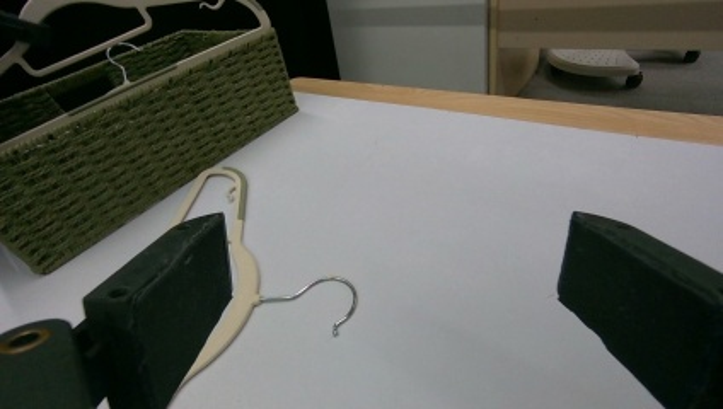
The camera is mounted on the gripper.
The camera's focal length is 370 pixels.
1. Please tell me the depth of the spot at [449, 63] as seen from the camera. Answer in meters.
The camera is 1.515 meters from the spot at [449, 63].
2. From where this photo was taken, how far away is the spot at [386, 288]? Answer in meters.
The spot at [386, 288] sits about 0.275 meters away.
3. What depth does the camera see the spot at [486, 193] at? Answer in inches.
Roughly 13.2 inches from the viewpoint.
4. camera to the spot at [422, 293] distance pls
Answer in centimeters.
I'd say 26.5 centimeters.
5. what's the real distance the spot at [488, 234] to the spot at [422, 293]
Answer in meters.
That's roughly 0.077 meters.
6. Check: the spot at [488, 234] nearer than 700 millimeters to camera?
Yes.
